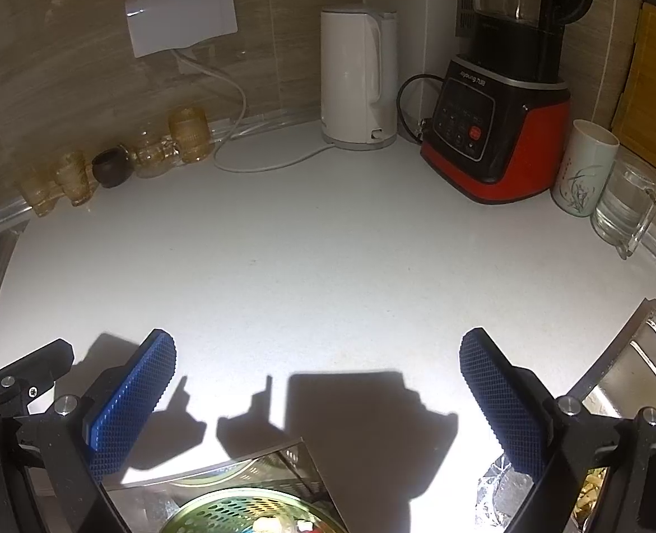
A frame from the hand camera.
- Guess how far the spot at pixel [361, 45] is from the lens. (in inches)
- About 18.0 in.
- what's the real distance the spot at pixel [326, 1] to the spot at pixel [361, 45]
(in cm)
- Looks like 20.6 cm.
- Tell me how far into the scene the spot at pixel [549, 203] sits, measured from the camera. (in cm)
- Approximately 47.5 cm.
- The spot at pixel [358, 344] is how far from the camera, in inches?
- About 13.2 in.
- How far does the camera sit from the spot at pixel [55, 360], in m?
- 0.120 m, roughly.
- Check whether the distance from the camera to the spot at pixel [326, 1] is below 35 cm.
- no
